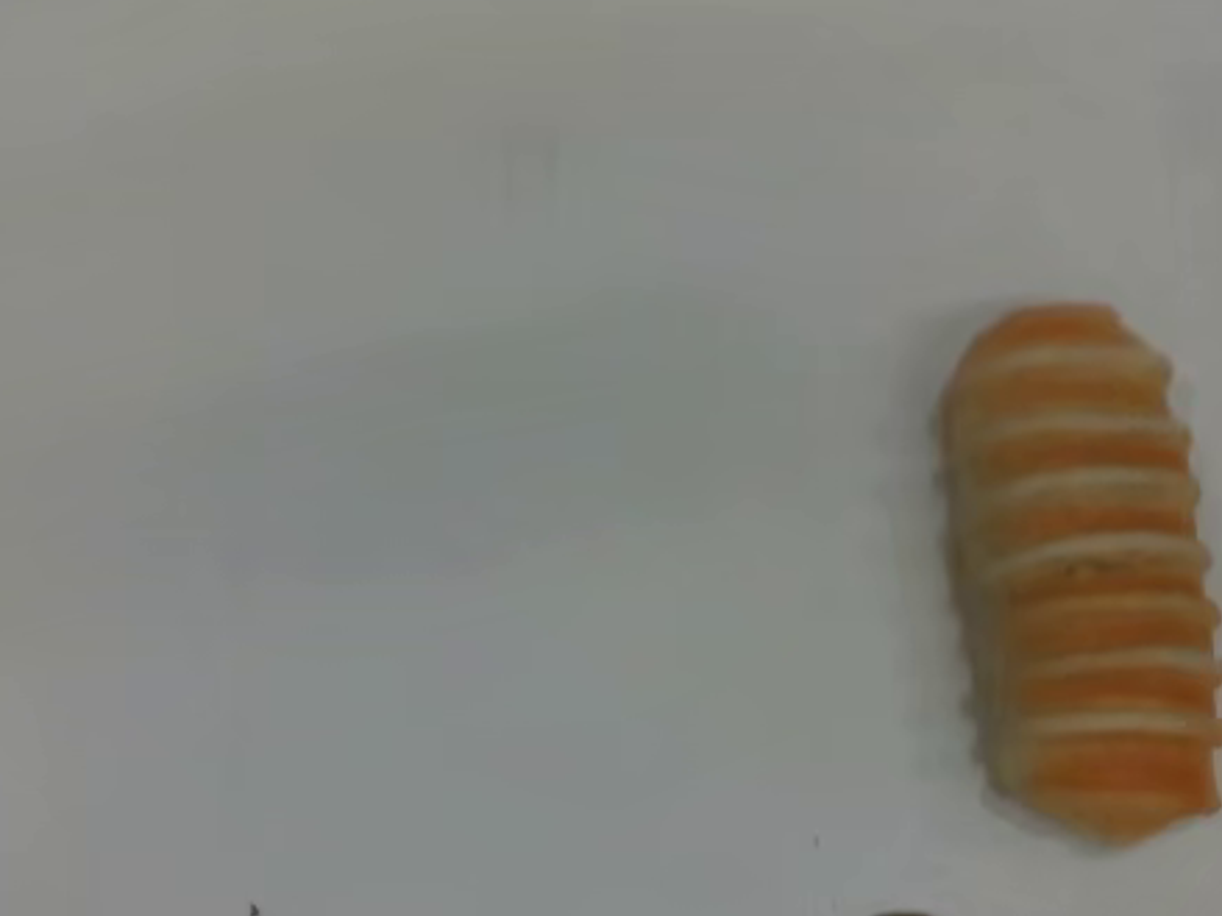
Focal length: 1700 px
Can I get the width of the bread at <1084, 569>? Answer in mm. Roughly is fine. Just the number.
67
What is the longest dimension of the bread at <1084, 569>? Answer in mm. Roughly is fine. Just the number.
149
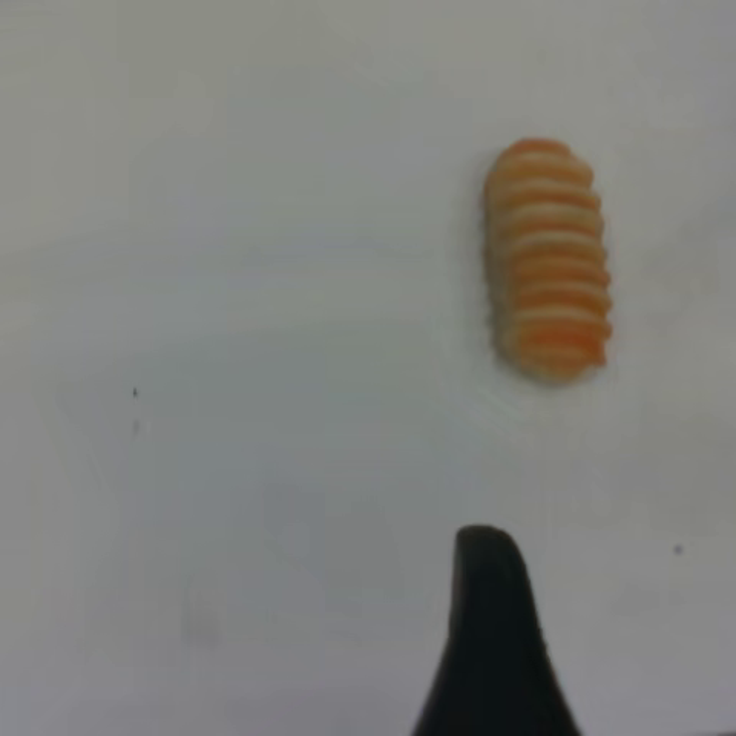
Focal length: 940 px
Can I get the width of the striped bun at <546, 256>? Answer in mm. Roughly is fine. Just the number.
66
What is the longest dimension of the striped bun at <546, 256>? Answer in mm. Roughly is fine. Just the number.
148
